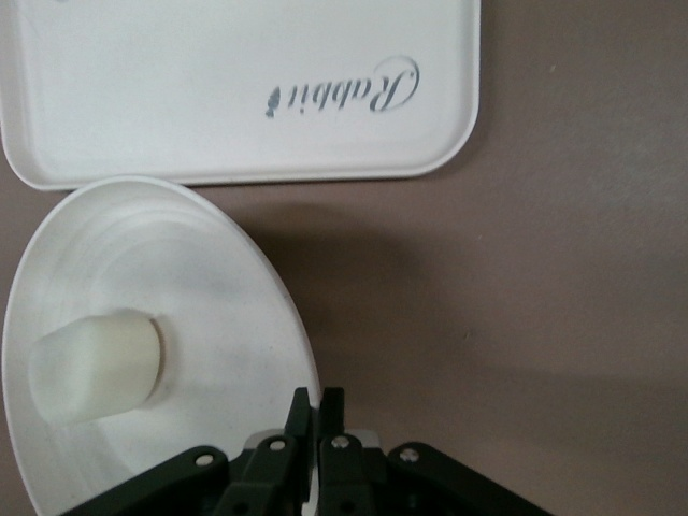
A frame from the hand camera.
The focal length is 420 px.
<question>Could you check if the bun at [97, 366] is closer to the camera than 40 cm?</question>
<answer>yes</answer>
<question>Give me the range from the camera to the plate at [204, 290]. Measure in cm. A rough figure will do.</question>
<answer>Roughly 20 cm from the viewpoint.</answer>
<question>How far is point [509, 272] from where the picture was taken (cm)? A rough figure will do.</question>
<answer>The camera is 22 cm from point [509, 272].</answer>
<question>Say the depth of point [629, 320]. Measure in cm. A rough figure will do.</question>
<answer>It's 20 cm away.</answer>
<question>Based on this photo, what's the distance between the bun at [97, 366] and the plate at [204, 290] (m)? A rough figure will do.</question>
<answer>It comes to 0.06 m.</answer>
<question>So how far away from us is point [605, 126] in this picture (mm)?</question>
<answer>Roughly 197 mm.</answer>
